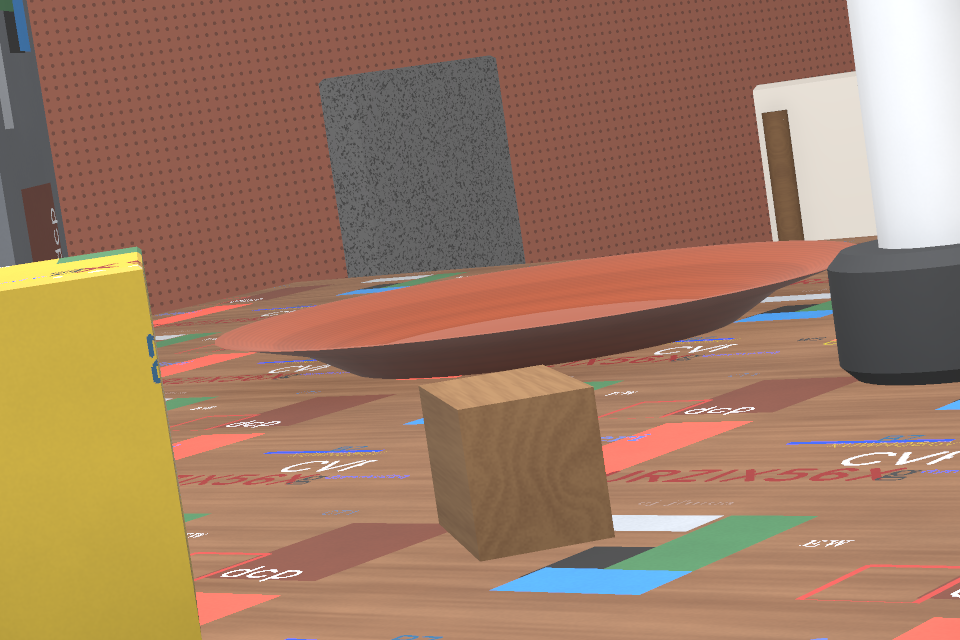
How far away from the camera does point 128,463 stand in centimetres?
45.2

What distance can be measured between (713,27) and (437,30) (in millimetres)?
690

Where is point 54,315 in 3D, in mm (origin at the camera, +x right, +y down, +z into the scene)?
(-78, -1, 448)

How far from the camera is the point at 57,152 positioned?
4320 mm

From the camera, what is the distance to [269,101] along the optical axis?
179.40 inches

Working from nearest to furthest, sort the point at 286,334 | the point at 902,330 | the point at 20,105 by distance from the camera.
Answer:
the point at 902,330 → the point at 20,105 → the point at 286,334

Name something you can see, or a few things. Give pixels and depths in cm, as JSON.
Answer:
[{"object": "plate", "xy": [538, 307], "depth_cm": 94.0}]

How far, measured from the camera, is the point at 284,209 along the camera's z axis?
180.12 inches

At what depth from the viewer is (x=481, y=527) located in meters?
0.496

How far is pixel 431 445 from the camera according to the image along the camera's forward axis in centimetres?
53.8

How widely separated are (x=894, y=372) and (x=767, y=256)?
0.273 metres

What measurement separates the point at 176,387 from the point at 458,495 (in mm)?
402

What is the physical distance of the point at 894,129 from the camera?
2.129 ft

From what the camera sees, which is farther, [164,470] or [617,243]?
[617,243]

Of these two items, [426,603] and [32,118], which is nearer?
[426,603]

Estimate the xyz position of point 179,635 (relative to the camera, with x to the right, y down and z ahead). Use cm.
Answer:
(-5.6, 5.9, 45.5)

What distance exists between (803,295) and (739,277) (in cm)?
2.4

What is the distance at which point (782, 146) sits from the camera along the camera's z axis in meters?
2.635
